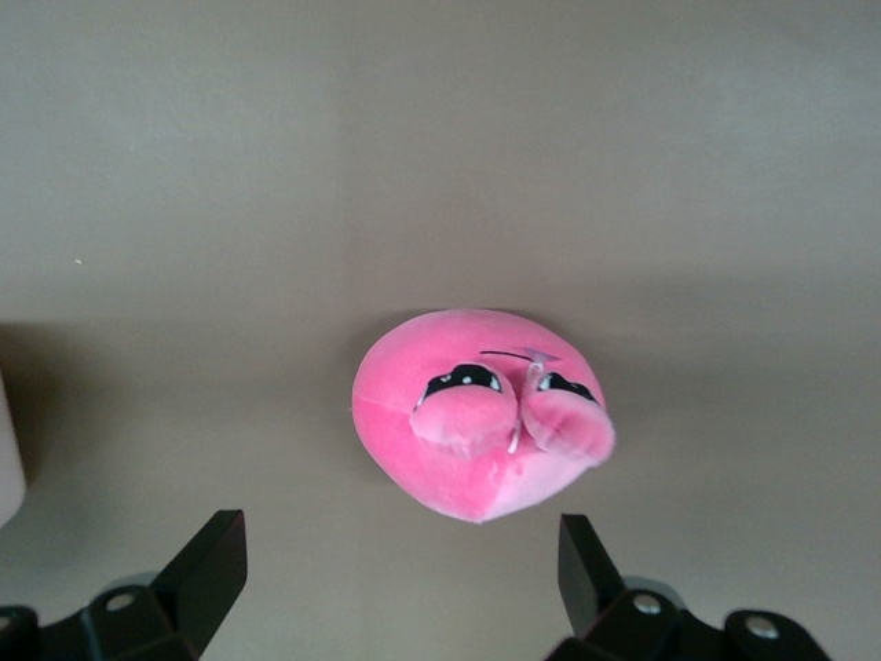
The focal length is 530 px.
Prompt: Give me the in-plane correction for aiming the gripper at the toy at <478, 409>. No need to be exact.
Response: Right 3 centimetres, then up 1 centimetre.

Prompt: Tell me whether the jaws would still fall short of the toy at <478, 409> once pushed 15 centimetres along their axis.
Response: No.

